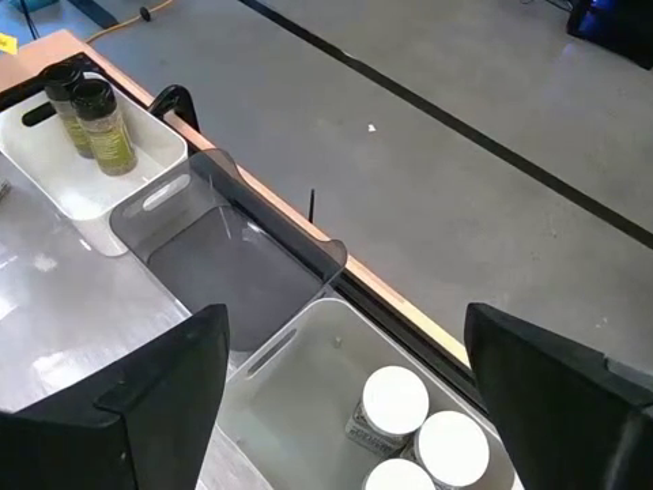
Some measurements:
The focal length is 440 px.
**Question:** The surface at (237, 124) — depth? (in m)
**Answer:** 1.83 m

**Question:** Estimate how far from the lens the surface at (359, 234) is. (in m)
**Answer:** 1.55 m

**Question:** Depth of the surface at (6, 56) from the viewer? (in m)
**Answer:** 0.65 m

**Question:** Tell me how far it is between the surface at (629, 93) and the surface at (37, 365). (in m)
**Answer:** 2.54 m

